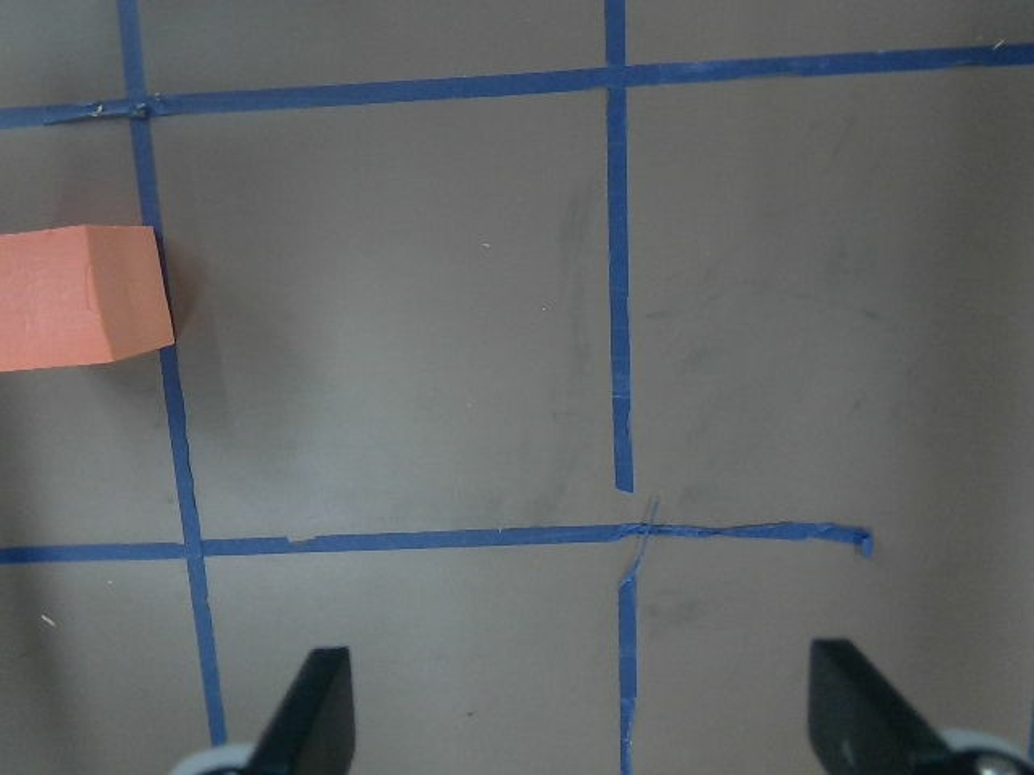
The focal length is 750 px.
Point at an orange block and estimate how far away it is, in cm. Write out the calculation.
Position in the image: (81, 286)
Edges: (75, 226), (88, 364)
Apparent size = sqrt((88 - 75)**2 + (364 - 226)**2) = 139 px
Physical size ~ 6.3 cm
Distance from the camera = focal length * physical size / apparent size = 750 * 6.3 / 139 = 34.0 cm
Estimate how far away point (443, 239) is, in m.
0.389
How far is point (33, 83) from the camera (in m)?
0.380
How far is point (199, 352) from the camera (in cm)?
40.5
